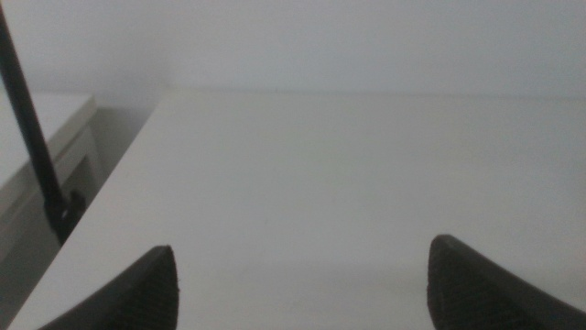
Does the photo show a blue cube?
No

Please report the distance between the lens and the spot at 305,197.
The spot at 305,197 sits about 42.3 cm away.

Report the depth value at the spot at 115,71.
62.6 cm, roughly.

